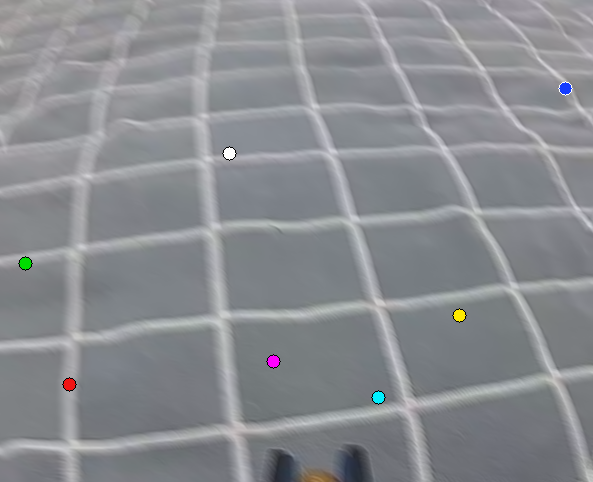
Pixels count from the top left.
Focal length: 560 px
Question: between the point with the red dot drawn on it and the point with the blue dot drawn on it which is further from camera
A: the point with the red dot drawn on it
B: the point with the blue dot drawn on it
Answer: B

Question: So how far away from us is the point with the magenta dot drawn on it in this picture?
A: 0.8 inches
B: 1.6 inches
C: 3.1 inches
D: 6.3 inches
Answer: D

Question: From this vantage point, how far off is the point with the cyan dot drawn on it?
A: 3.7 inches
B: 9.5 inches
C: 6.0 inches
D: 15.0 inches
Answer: C

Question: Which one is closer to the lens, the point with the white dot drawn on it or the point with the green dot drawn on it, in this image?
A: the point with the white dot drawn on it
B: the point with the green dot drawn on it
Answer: B

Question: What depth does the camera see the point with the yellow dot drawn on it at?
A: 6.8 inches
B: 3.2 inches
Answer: A

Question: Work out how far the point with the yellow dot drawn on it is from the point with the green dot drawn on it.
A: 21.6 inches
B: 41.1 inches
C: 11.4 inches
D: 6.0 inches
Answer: D

